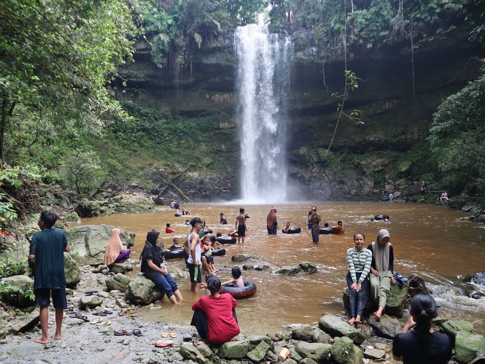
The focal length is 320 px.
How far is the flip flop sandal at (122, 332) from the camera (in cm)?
426.2
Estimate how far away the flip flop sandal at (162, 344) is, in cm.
394.5
